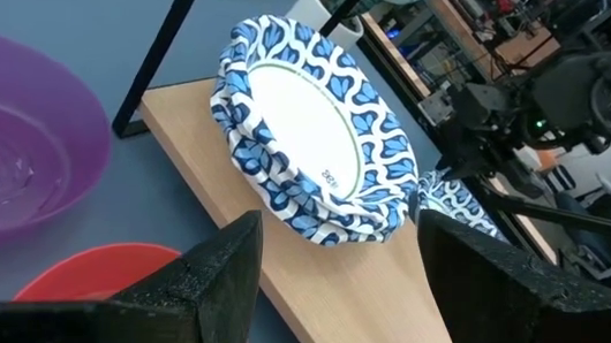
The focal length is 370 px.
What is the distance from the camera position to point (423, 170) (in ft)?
1.962

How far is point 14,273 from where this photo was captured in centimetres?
20.7

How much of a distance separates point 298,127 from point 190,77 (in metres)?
0.154

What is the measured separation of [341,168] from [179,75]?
0.645 feet

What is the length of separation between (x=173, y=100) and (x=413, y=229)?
26.7cm

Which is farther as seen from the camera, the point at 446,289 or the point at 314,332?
the point at 314,332

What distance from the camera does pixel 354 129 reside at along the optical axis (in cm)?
34.3

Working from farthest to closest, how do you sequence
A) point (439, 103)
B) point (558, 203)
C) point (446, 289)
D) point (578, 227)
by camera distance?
point (558, 203)
point (439, 103)
point (578, 227)
point (446, 289)

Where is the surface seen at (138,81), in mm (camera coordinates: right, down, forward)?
(-113, -61, 251)

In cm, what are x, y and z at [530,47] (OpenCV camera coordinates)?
(123.2, -67.8, 200.4)

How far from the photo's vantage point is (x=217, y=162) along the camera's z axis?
0.906 ft

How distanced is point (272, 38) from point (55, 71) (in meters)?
0.152

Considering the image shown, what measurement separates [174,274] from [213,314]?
0.033 ft

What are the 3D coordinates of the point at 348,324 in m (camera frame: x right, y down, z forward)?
(0.031, 0.111, 0.274)

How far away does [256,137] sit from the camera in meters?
0.210

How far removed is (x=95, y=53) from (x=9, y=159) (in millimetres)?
130

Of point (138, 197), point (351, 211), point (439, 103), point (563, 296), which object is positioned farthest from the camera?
point (439, 103)

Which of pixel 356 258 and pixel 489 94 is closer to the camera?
pixel 356 258

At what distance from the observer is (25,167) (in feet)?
0.772

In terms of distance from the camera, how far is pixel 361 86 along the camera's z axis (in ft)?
1.136

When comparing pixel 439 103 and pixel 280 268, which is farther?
pixel 439 103

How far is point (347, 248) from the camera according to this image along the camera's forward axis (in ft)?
1.039

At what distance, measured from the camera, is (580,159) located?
359.1 cm
